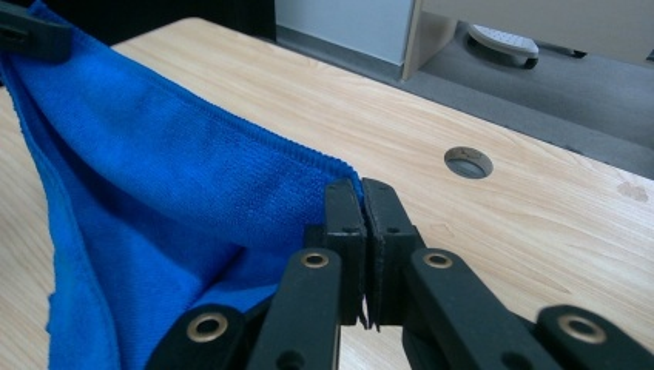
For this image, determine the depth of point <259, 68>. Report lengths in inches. 19.1
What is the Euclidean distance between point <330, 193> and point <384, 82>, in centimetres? 155.7
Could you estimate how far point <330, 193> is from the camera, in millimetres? 102
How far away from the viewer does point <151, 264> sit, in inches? 9.6
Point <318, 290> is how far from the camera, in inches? 2.4
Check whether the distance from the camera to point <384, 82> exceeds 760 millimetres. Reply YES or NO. YES
